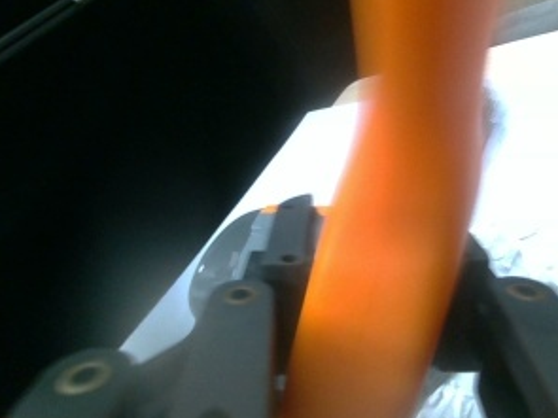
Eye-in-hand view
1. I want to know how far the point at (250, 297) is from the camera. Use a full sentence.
The point at (250, 297) has a depth from the camera of 2.8 in.
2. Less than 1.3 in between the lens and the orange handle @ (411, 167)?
No.
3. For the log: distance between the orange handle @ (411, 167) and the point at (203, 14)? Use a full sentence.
Going straight from the orange handle @ (411, 167) to the point at (203, 14) covers 45.3 in.
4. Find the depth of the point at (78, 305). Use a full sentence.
The camera depth at the point at (78, 305) is 33.5 in.
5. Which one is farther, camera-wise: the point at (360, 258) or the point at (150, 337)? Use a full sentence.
Of the point at (360, 258) and the point at (150, 337), the more distant from the viewpoint is the point at (150, 337).
